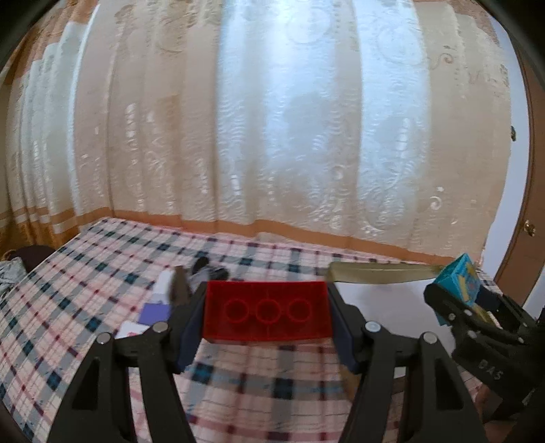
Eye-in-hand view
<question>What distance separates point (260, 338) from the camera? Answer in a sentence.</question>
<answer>It's about 9.0 cm away.</answer>
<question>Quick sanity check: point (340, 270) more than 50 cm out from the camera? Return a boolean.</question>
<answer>false</answer>
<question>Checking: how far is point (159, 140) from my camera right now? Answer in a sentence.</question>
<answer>It's 36.2 cm away.</answer>
